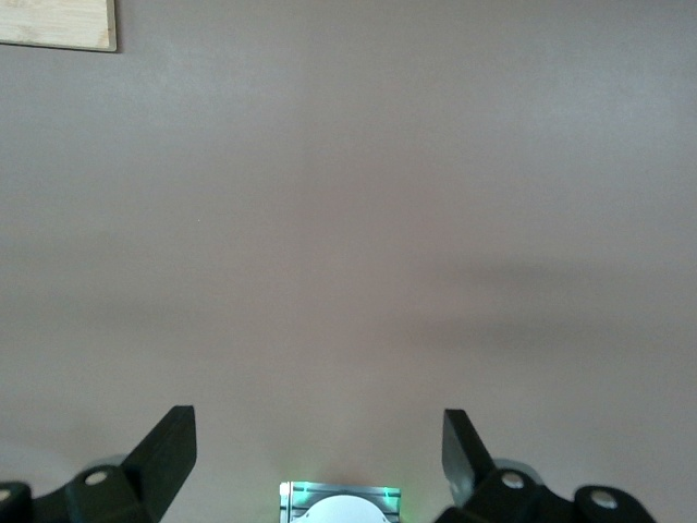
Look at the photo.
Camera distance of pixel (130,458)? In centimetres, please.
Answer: 11.5
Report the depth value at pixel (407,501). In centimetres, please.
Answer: 68.5
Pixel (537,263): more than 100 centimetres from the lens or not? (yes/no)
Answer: no
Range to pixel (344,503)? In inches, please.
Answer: 26.1
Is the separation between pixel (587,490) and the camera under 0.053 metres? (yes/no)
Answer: no
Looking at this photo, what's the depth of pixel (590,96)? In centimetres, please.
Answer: 51.9
